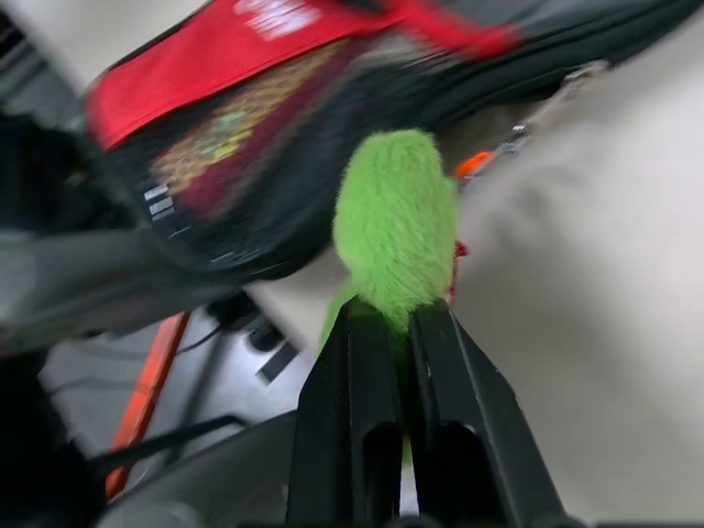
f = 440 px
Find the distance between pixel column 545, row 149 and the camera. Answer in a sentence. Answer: From the lens, pixel column 545, row 149 is about 15.1 cm away.
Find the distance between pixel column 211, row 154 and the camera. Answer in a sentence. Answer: From the lens, pixel column 211, row 154 is about 15.8 cm away.
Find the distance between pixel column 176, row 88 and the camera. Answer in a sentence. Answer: From the lens, pixel column 176, row 88 is about 16.8 cm away.
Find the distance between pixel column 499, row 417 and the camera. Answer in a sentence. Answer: From the lens, pixel column 499, row 417 is about 6.3 cm away.
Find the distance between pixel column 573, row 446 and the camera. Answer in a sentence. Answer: From the lens, pixel column 573, row 446 is about 13.0 cm away.
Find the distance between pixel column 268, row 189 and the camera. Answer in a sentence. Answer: From the lens, pixel column 268, row 189 is about 14.8 cm away.
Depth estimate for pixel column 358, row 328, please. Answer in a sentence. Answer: In this image, the depth of pixel column 358, row 328 is roughly 7.6 cm.
